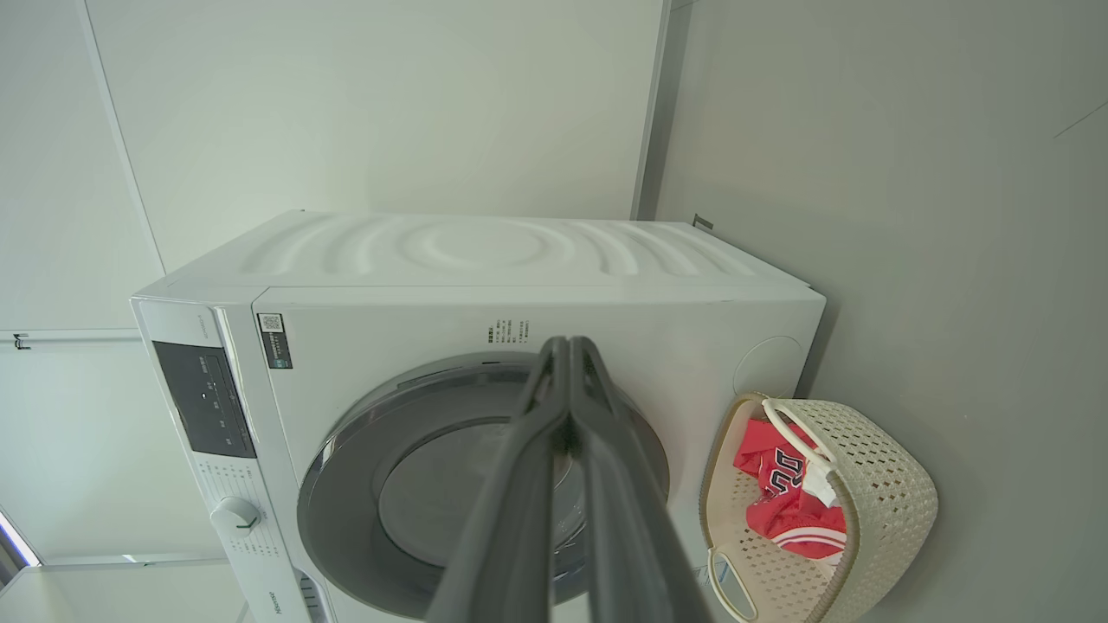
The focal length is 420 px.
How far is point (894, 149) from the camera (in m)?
0.479
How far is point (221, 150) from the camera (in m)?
0.870
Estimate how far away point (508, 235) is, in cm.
70.8
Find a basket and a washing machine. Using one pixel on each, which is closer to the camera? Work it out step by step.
Basket: pixel (883, 485), depth: about 40.2 cm
Washing machine: pixel (344, 336), depth: about 44.9 cm
Compare the depths: 40.2 < 44.9
Answer: basket
